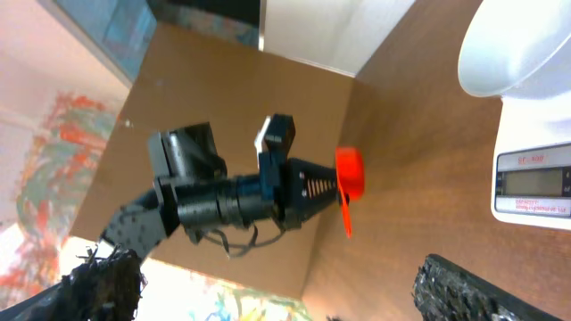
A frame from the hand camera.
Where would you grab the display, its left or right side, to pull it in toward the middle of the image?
left
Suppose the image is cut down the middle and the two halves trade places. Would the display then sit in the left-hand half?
yes
